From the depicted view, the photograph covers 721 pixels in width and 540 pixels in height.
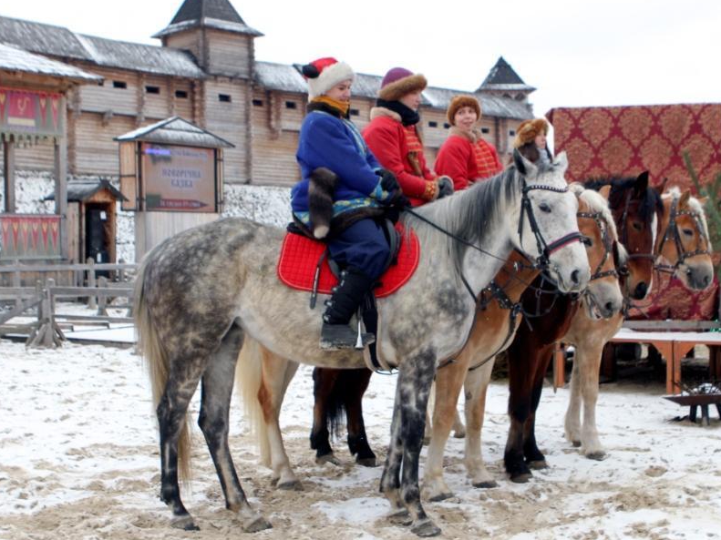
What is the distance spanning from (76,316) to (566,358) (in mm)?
7638

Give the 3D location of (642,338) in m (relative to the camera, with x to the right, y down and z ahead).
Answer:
(3.03, 0.74, 9.60)

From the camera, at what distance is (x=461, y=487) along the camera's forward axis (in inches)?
231

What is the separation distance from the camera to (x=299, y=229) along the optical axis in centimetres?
507

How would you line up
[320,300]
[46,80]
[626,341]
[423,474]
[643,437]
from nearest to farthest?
[320,300]
[423,474]
[643,437]
[626,341]
[46,80]

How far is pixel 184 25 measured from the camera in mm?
36277

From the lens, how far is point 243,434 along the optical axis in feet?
24.4

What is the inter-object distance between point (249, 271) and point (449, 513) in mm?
1810

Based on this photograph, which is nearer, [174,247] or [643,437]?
[174,247]

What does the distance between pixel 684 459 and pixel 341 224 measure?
11.0ft

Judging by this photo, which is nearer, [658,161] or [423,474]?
[423,474]

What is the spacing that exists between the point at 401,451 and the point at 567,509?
42.2 inches

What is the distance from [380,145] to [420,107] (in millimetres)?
34372

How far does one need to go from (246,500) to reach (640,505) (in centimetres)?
226

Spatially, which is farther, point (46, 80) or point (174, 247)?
point (46, 80)

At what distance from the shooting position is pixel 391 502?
16.5 feet

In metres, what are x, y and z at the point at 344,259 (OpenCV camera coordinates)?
(-0.09, -0.05, 4.86)

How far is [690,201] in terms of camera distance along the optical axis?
7.82m

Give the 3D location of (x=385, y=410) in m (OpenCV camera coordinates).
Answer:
(0.24, 1.37, 8.76)

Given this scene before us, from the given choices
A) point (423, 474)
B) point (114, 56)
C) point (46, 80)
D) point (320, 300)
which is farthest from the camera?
point (114, 56)

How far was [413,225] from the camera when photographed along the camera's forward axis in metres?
5.18

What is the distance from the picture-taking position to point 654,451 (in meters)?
6.84

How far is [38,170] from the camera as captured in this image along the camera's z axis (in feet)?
107
